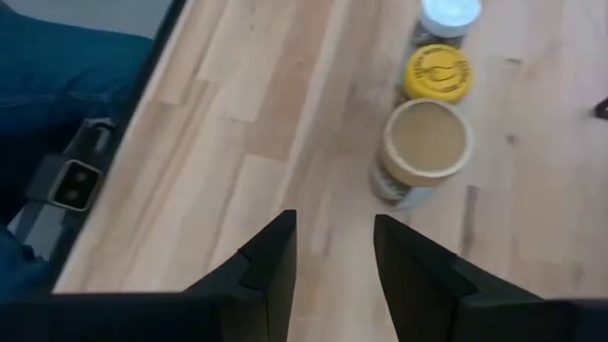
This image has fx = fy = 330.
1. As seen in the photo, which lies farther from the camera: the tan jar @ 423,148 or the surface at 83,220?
The surface at 83,220
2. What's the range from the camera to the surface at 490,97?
34.4 centimeters
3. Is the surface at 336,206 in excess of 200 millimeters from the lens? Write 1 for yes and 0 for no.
1
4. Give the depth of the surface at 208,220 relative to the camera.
32.4 centimeters
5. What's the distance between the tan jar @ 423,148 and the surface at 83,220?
33.2 centimeters
